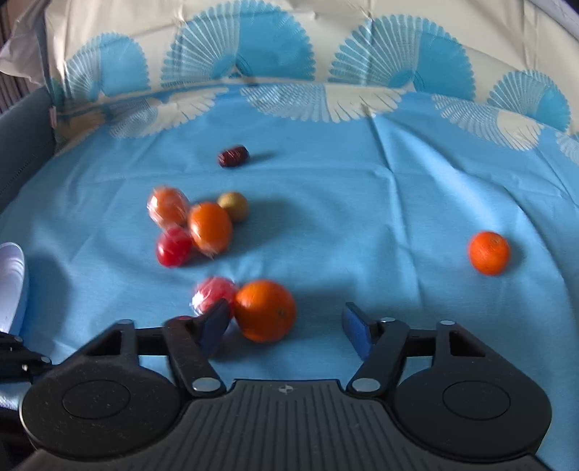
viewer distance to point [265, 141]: 31.2 cm
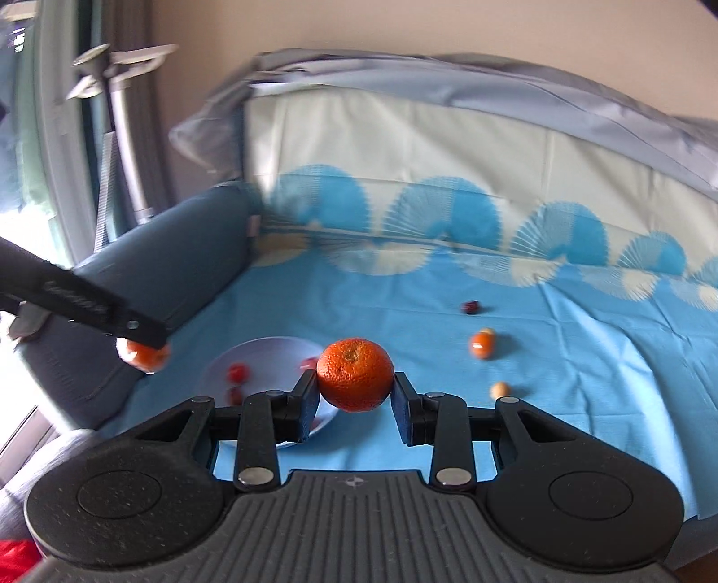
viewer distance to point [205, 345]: 51.8 cm
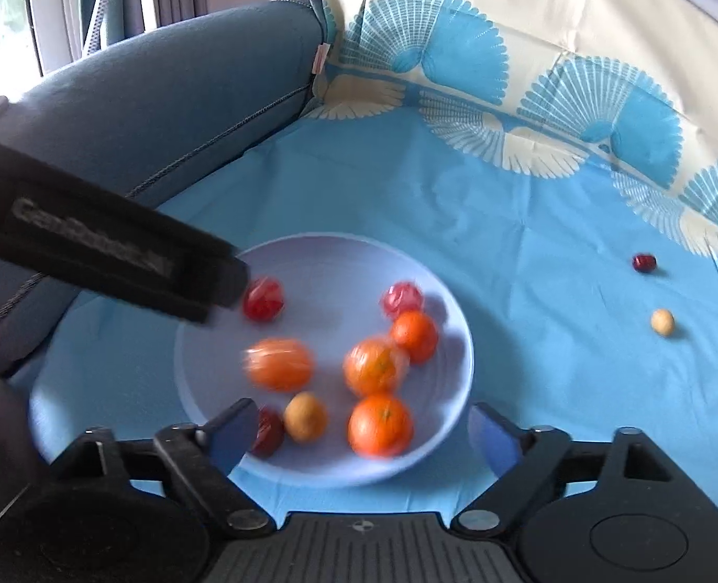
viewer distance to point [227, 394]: 23.6 cm
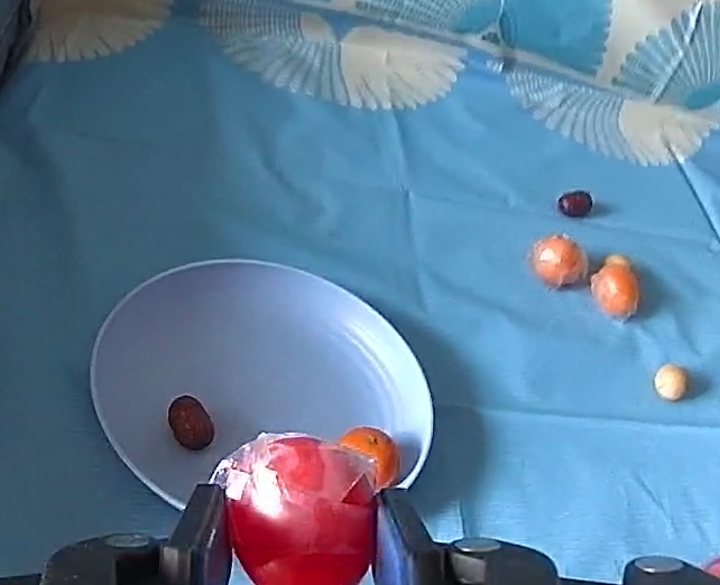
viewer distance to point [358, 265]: 60.5 cm
